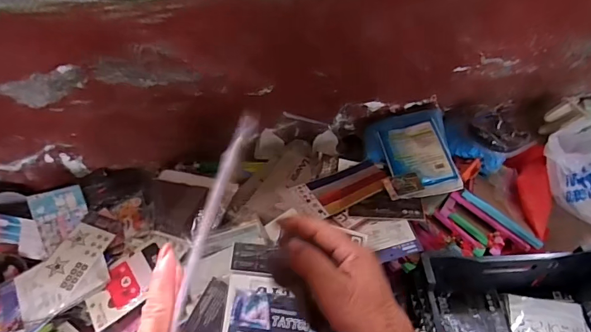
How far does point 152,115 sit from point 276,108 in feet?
0.911

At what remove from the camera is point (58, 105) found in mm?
869

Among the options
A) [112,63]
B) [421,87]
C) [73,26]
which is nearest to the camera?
[73,26]

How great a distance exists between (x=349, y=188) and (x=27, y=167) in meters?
0.696

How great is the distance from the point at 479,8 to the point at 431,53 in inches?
5.94

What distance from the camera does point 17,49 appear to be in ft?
2.557

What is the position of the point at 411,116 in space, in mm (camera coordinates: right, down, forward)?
(325, -139, 1115)

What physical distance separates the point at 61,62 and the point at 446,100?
0.942 meters

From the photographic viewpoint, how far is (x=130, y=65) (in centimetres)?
84.8

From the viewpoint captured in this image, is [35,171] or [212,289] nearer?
[212,289]

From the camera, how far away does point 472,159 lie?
1.032 metres

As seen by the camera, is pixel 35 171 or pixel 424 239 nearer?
pixel 424 239

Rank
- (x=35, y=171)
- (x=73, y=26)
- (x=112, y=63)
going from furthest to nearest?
(x=35, y=171) > (x=112, y=63) > (x=73, y=26)

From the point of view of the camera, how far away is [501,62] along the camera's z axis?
3.681ft

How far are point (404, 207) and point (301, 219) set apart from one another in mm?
577

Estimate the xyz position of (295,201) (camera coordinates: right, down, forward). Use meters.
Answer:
(0.003, 0.076, 0.875)

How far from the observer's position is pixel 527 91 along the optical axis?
4.141 ft

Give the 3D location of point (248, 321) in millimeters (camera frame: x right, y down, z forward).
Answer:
(-85, 289, 757)

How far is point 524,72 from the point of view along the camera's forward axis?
1.188m

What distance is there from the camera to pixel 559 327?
2.573 feet

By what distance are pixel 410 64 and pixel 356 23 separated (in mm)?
206

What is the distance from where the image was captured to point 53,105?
2.833 feet

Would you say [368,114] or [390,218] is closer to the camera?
[390,218]
